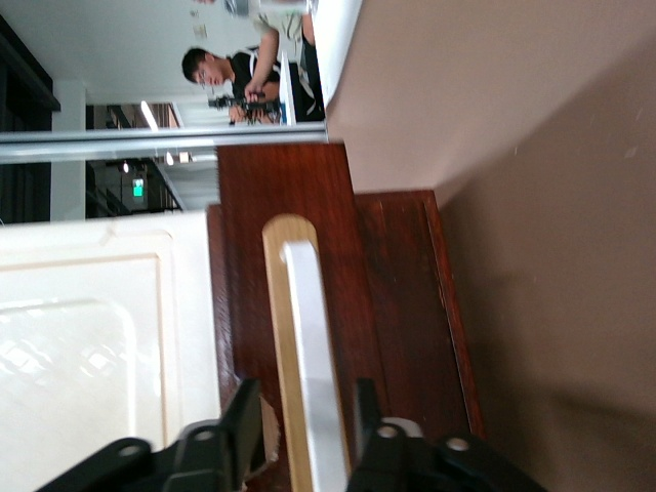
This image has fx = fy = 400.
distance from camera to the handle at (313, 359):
7.1 inches
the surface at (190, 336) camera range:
12.3 inches
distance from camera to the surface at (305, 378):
7.0 inches
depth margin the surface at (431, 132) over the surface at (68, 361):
2.0 inches
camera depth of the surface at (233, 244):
8.7 inches
